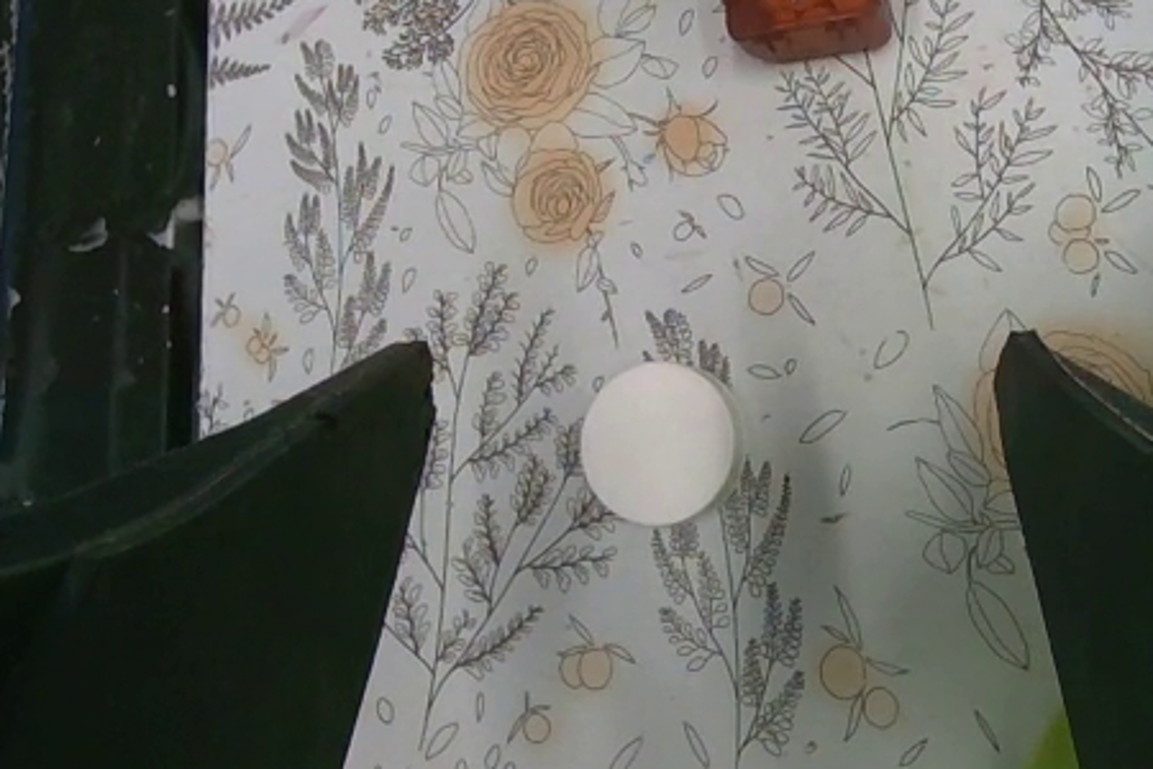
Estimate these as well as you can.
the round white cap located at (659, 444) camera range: 24 cm
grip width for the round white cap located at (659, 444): 4 cm
